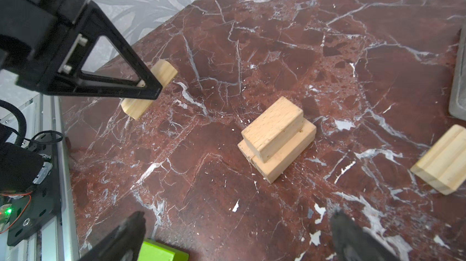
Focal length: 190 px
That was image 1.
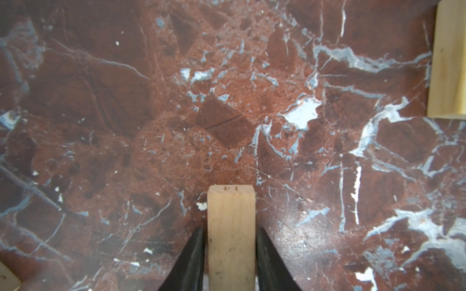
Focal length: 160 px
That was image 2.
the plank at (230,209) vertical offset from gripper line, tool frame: Up by 2.3 cm
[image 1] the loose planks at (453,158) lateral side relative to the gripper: Right
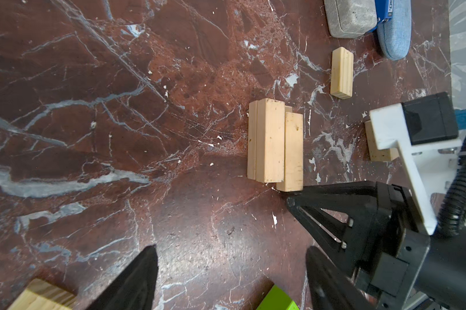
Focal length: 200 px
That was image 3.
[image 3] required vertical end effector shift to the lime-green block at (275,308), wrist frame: Down by 13.5 cm
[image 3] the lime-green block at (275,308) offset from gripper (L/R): Right by 4.4 cm
